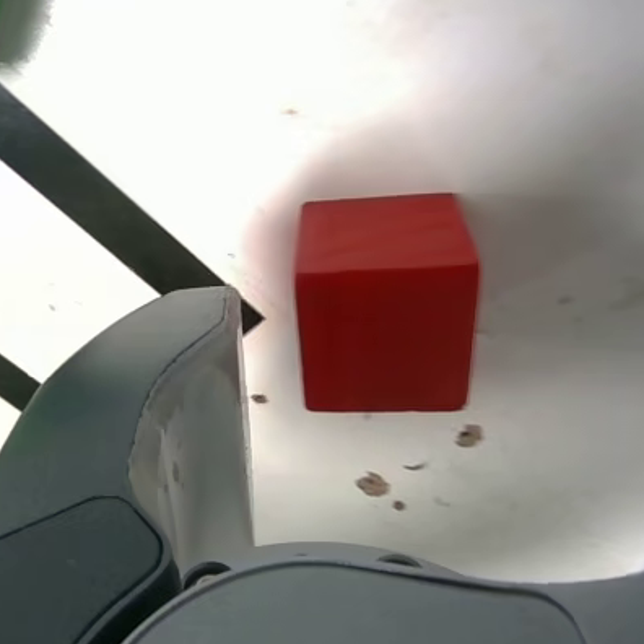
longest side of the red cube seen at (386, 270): 5.5 centimetres
